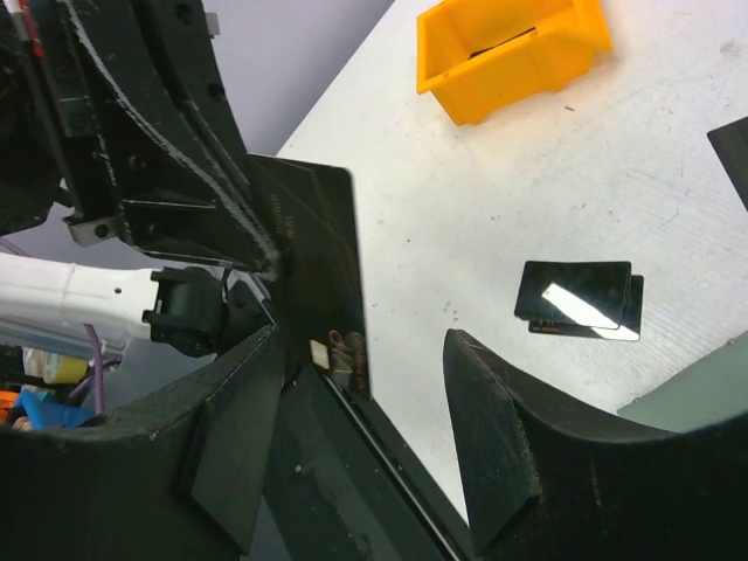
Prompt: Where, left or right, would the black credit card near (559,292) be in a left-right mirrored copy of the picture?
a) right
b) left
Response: b

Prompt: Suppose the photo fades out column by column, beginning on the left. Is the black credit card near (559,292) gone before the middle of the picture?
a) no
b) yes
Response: a

